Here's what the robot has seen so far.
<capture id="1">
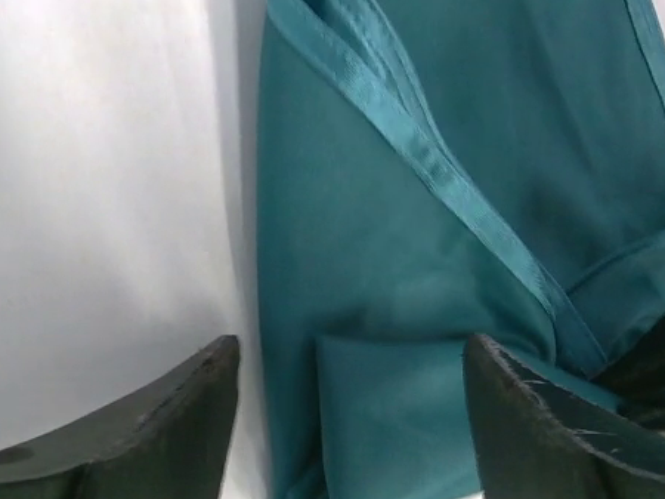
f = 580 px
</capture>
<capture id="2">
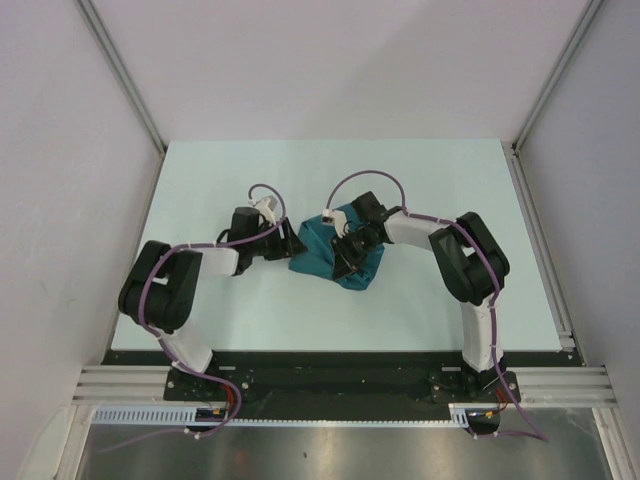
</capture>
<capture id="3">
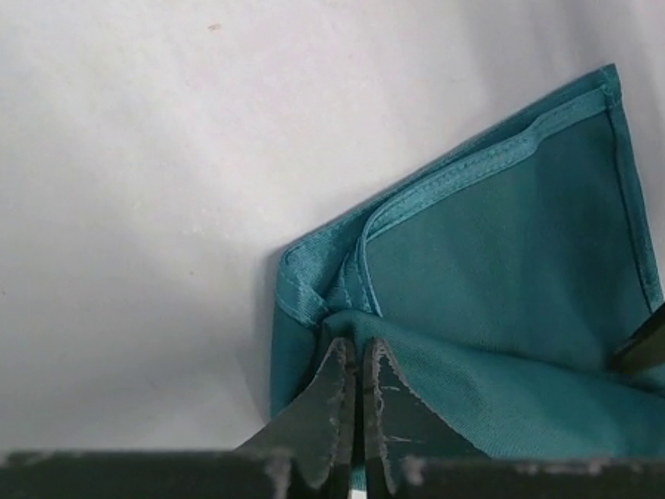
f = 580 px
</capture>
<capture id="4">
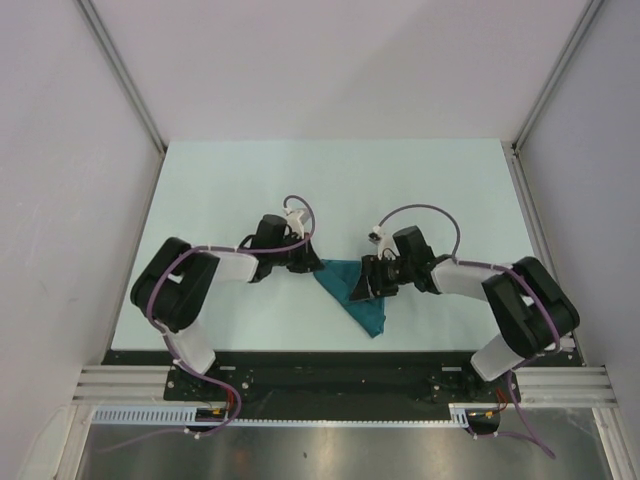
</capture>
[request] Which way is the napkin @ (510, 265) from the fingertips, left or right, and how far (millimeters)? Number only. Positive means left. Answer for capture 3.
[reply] -55
